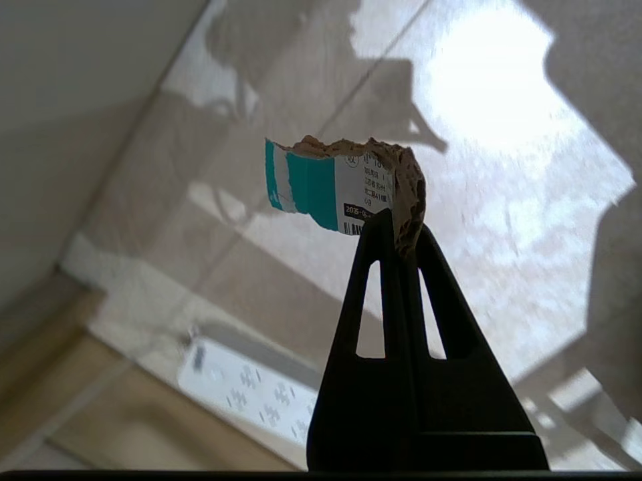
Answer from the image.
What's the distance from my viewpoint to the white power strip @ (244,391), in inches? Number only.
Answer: 19.7
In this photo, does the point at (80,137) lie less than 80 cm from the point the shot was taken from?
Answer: Yep
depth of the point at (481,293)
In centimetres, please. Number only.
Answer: 43.7
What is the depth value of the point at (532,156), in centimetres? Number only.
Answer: 37.6
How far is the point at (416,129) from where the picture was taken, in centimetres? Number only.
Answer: 38.6
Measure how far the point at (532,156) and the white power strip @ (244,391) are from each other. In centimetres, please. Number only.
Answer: 39.3
